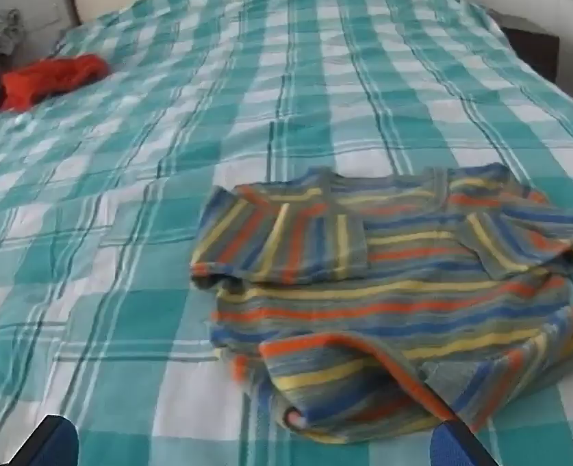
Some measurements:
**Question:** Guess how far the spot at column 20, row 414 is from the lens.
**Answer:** 31.8 cm.

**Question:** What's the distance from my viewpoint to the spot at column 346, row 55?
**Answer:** I'd say 105.8 cm.

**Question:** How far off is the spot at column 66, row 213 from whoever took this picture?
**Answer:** Roughly 57.0 cm.

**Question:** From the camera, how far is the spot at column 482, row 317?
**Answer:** Around 35.7 cm.

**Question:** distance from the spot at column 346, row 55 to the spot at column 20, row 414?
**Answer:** ~106.6 cm

